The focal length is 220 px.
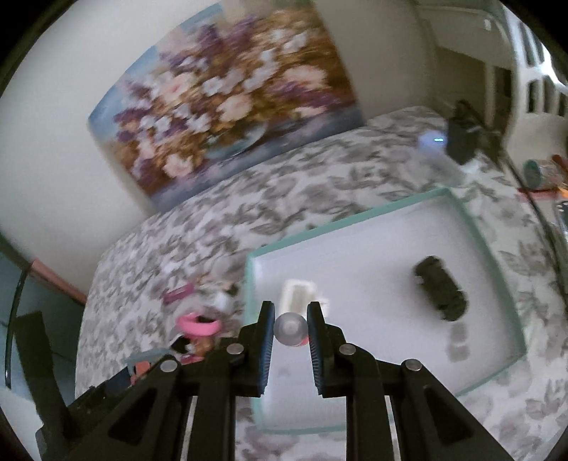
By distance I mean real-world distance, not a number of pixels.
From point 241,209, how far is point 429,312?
35.6 cm

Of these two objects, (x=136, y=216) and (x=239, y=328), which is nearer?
(x=239, y=328)

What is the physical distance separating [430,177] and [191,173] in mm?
516

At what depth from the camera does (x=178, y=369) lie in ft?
0.200

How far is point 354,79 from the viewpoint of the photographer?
374 millimetres

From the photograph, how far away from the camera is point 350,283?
249mm

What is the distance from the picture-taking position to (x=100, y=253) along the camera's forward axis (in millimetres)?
750

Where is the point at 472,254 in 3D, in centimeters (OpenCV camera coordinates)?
(22.5, 0.6, 19.6)

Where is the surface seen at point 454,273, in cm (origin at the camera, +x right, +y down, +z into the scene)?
(19.3, 2.7, 19.8)

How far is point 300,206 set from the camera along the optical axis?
13.74 inches

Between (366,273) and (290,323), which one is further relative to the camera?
(366,273)

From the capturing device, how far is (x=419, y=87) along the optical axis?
368 mm

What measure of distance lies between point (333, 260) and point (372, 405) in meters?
0.231

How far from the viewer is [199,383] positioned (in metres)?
0.061

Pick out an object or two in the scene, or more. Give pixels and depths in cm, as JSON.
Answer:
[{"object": "dark toy car", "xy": [440, 292], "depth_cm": 17.7}, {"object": "teal-rimmed white tray", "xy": [355, 219], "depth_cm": 26.6}, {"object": "blurred floral painting", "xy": [227, 99], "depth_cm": 36.0}]

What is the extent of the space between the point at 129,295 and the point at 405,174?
2.140 feet

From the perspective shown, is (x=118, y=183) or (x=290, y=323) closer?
(x=290, y=323)

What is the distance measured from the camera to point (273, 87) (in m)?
0.348
